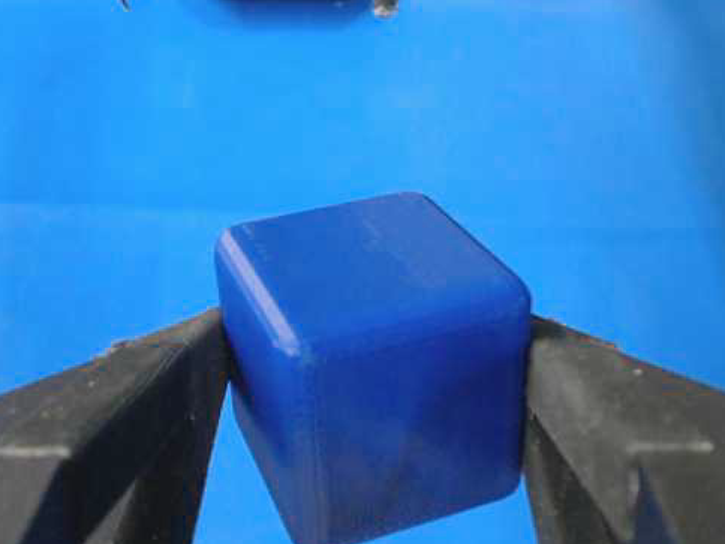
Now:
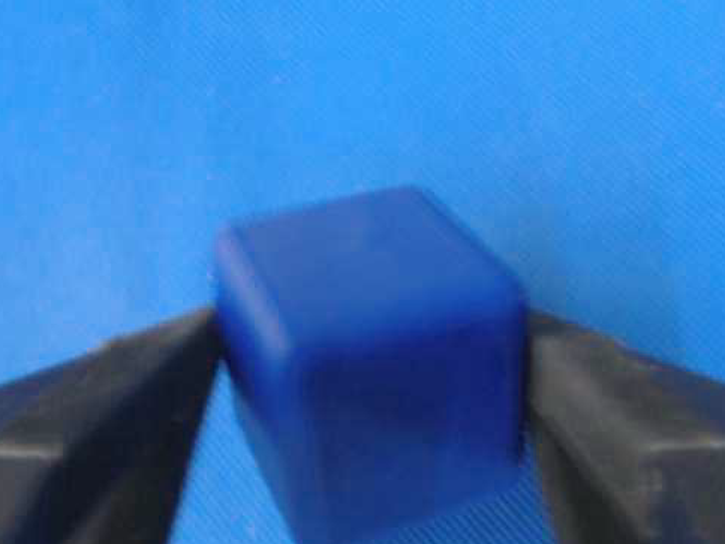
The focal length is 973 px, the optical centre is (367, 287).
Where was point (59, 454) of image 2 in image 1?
on the gripper
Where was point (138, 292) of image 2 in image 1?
hidden
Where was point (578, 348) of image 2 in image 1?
on the gripper
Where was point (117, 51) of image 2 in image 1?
hidden
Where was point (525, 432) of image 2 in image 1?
on the gripper
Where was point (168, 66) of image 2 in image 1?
hidden
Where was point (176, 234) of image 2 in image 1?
hidden
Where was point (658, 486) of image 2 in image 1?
on the gripper
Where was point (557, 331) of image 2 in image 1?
on the gripper
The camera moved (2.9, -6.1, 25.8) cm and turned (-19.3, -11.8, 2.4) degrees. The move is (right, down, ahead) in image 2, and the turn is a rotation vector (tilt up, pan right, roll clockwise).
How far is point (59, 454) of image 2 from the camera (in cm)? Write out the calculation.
In image 1: it moves with the camera, so can't triangulate
Depth ≈ 9.3 cm
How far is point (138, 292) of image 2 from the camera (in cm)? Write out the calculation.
In image 1: hidden, so can't triangulate
Depth ≈ 21.0 cm
